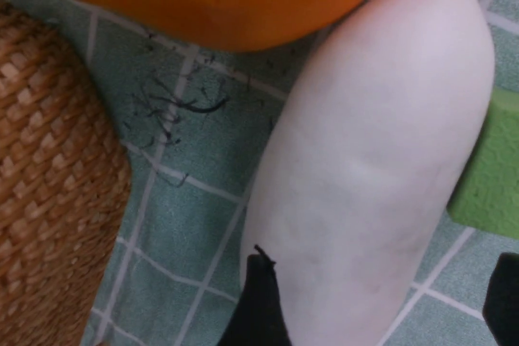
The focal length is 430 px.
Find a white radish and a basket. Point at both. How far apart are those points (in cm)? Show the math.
White radish: at (365, 168), depth: about 11.3 cm
Basket: at (0, 168), depth: about 12.7 cm
Gap across the image: about 10.2 cm
Depth gap = 12.7 - 11.3 = 1.4 cm
Distance = sqrt(gap across the image^2 + depth gap^2) = sqrt(10.2^2 + 1.4^2) = 10.3 cm
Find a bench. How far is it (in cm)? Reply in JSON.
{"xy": [192, 212], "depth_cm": 19.3}
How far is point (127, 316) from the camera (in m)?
0.224
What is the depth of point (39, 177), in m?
0.137
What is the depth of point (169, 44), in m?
0.164
